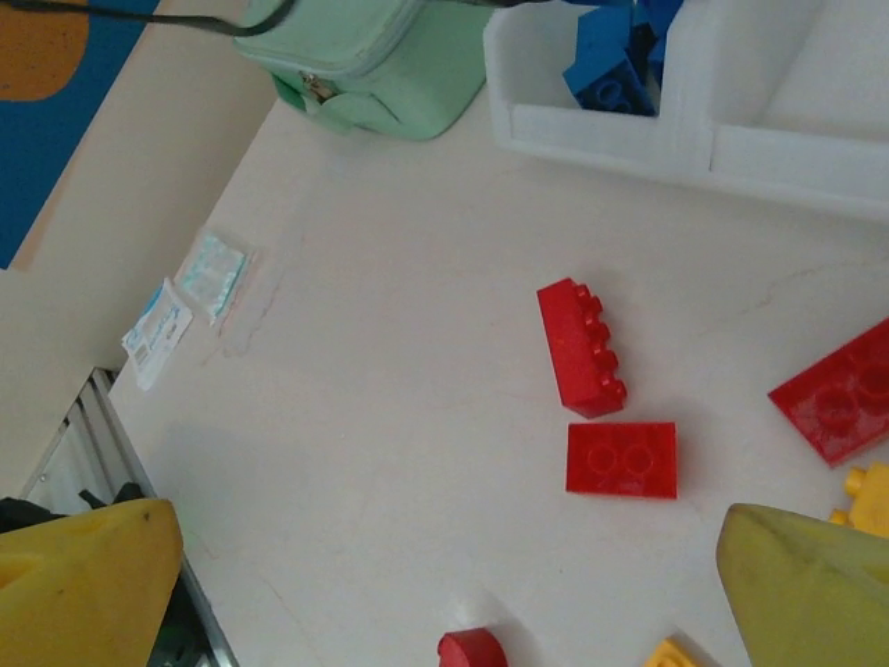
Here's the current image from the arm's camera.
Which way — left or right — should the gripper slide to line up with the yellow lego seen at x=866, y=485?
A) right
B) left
A
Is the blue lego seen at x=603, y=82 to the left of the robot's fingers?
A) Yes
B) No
B
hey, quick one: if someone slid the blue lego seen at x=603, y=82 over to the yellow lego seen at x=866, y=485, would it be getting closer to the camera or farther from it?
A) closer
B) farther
A
